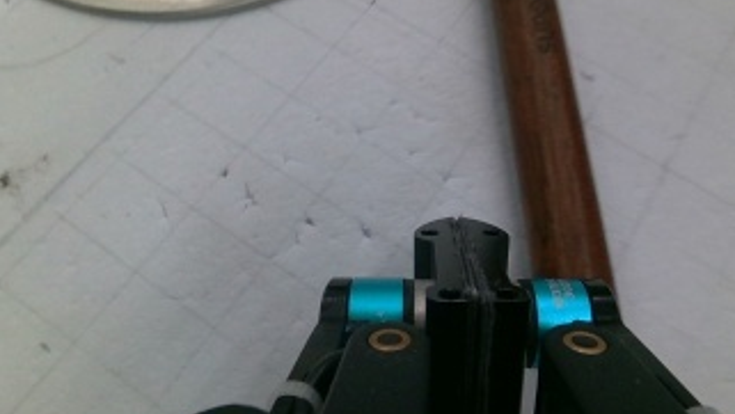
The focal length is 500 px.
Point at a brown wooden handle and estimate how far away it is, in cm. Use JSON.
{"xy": [566, 243], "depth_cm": 11.1}
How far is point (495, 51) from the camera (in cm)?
14.3
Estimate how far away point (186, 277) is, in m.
0.12
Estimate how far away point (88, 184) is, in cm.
12.2
